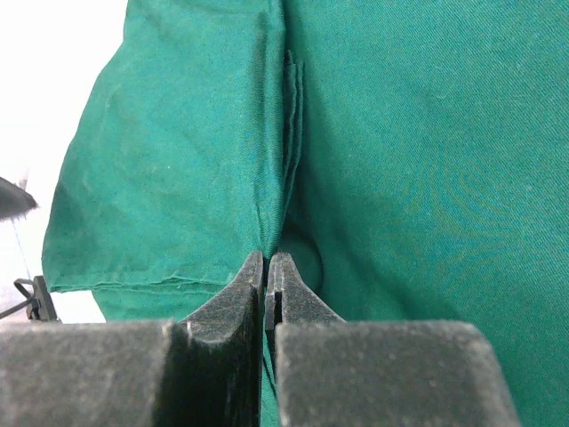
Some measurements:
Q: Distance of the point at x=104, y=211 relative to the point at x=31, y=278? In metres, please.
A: 0.390 m
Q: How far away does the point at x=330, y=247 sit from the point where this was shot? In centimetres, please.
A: 18.8 cm
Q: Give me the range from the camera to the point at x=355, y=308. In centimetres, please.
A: 17.9 cm
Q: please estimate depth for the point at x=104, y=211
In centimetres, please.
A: 25.5 cm
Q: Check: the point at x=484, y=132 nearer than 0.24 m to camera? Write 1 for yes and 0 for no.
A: 1
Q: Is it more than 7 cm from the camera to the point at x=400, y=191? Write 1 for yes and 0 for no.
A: 1
